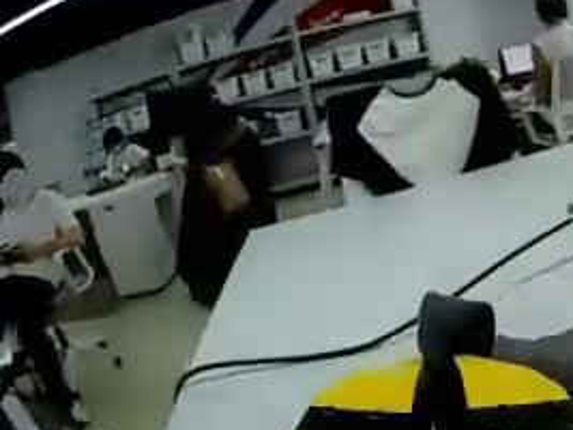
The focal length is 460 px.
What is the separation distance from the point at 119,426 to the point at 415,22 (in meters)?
4.774

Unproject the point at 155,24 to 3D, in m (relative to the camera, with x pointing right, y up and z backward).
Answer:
(-1.779, 2.215, -5.155)

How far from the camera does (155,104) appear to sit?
3813 mm

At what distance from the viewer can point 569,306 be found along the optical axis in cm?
36.7

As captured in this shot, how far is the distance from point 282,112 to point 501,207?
4.552 meters

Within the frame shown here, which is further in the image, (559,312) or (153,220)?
(153,220)

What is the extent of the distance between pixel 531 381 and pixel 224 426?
1.187 ft

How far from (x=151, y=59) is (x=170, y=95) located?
6.206 ft

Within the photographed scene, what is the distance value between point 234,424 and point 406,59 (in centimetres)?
490.1

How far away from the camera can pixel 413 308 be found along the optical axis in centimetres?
48.6

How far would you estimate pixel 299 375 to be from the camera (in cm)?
43.7

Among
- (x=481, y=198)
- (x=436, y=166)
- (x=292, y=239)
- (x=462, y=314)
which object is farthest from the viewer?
(x=436, y=166)

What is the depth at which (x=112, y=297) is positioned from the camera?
3.467 m

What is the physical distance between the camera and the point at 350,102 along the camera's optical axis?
1097mm

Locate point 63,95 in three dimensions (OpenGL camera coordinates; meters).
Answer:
(-3.170, 1.414, -5.499)

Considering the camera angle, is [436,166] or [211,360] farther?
[436,166]

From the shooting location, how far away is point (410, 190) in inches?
39.34

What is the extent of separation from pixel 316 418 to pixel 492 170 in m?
0.978

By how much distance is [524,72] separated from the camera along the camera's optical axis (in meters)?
2.889

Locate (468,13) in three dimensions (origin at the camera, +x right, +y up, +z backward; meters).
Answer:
(2.022, 2.343, -4.553)

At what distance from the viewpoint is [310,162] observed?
5.121 meters

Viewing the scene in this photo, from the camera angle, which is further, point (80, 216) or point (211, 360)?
point (80, 216)

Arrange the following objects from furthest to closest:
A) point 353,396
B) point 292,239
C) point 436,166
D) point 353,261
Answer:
point 436,166 > point 292,239 > point 353,261 > point 353,396
